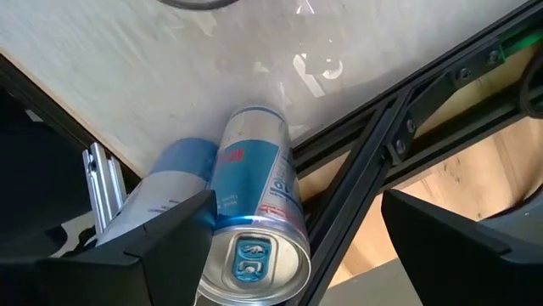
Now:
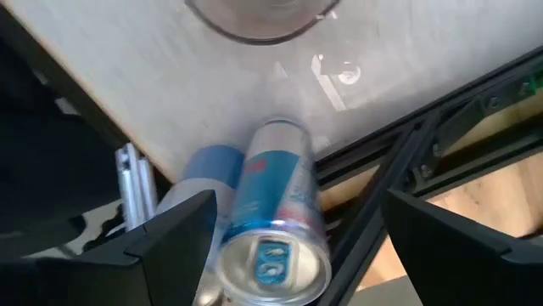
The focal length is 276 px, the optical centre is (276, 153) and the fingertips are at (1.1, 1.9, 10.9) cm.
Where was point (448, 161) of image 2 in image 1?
[424, 140]
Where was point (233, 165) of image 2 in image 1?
[206, 157]
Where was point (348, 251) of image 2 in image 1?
[319, 243]
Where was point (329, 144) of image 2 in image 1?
[306, 130]
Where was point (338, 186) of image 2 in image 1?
[317, 172]
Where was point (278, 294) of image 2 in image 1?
[257, 291]
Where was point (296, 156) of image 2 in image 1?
[275, 147]
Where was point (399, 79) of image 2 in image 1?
[370, 58]
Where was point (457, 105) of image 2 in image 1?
[428, 80]
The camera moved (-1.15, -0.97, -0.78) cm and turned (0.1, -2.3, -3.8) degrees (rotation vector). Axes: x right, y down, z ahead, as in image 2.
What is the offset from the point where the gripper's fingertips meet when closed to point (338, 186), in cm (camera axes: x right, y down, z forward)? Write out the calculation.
In image 1: (317, 172)
Lens distortion: small
With the camera's turn undone = (317, 172) rotated by (-0.1, 2.3, 3.8) degrees = (327, 176)
Disparity in x = 327 - 338 = -11 px
Pixels from centre = 327 - 276 = 51 px
Depth = (focal length · move right - pixels from centre · move ahead) / disparity = (276 · (-1.15) - 51 · (-0.78)) / (-11) = (-317.4 - (-39.78)) / (-11) = -277.62 / (-11) = 25.2 cm
Right of the camera = (x - centre x) · depth / focal length = (338 - 276) · 25.2 / 276 = 5.7 cm
Down from the camera = (y - centre y) · depth / focal length = (186 - 153) · 25.2 / 276 = 3.0 cm
From the fingertips = (right, down, depth) - fingertips = (5.7, 3.0, 25.2) - (1.1, 1.9, 10.9) = (4.6, 1.1, 14.3) cm
Between the fingers? no
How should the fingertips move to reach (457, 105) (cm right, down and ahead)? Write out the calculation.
In image 1: (428, 80)
Lens distortion: small
With the camera's turn undone = (428, 80) rotated by (-0.1, 2.3, 3.8) degrees = (447, 90)
Disparity in y = 90 - 105 = -15 px
Pixels from centre = 90 - 153 = -63 px
Depth = (focal length · move down - pixels from centre · move ahead) / disparity = (276 · (-0.97) - (-63) · (-0.78)) / (-15) = (-267.72 - 49.14) / (-15) = -316.86 / (-15) = 21.1 cm
Right of the camera ≈ 14.0 cm
Down from the camera ≈ -3.7 cm
From the fingertips = (right, down, depth) - fingertips = (14.0, -3.7, 21.1) - (1.1, 1.9, 10.9) = (12.9, -5.6, 10.2) cm
Between the fingers? no
